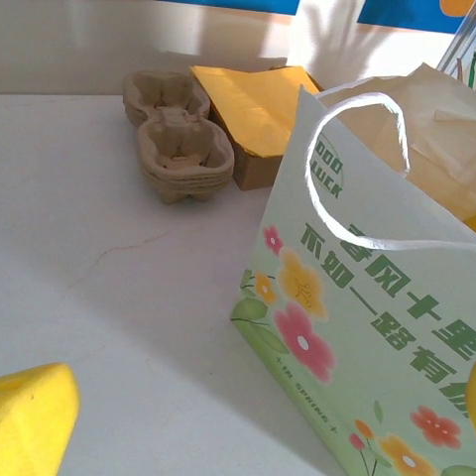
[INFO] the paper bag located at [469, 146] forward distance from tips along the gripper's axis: 19.3 cm
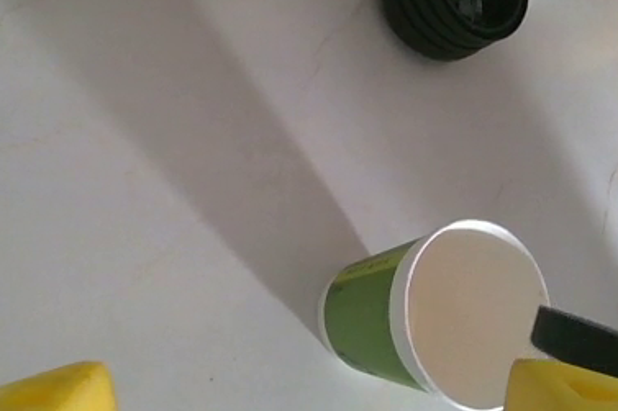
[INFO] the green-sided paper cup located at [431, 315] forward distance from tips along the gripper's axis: 17.5 cm
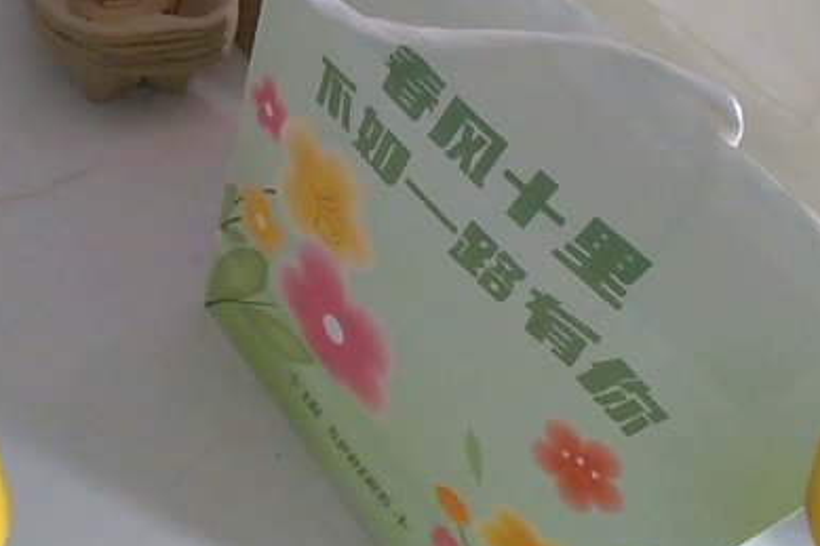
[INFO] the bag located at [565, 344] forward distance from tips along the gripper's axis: 10.3 cm
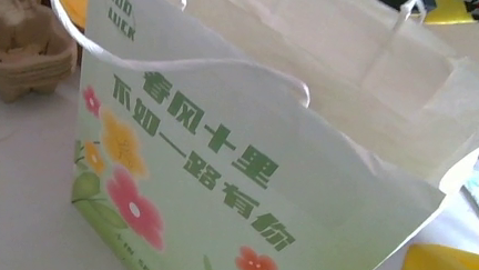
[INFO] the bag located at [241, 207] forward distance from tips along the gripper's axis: 11.2 cm
